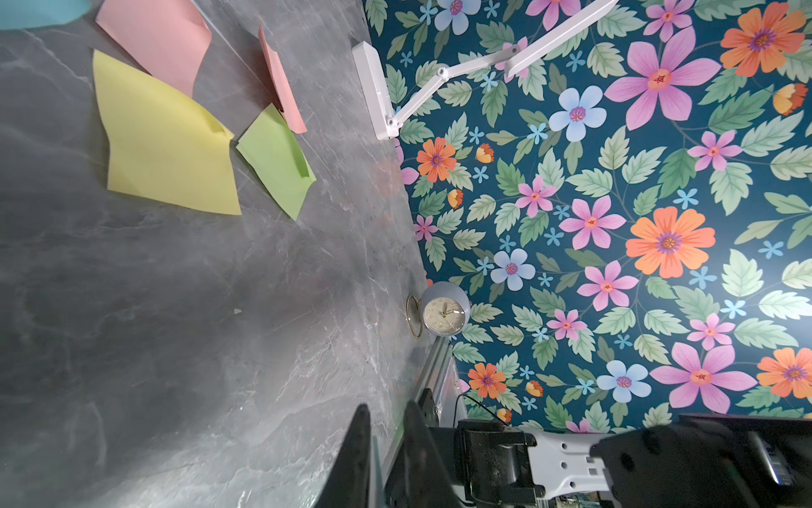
Input: If a scanner bar swept this photo starting at its right side, which would it pass over later, the small round clock @ column 444, row 300 or the green page @ column 269, row 147? Return JSON.
Output: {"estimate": "the green page"}
Input: Would it be incorrect to say the green page @ column 269, row 147 sits farther from the lens than the small round clock @ column 444, row 300? Return JSON.
Output: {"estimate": "yes"}
Input: If a person looks straight into the lens, is the small round clock @ column 444, row 300 on their right side relative to the green page @ column 269, row 147? Return JSON.
Output: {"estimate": "no"}
Input: Is it true that the green page @ column 269, row 147 is closer to the camera than the small round clock @ column 444, row 300? Return JSON.
Output: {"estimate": "yes"}
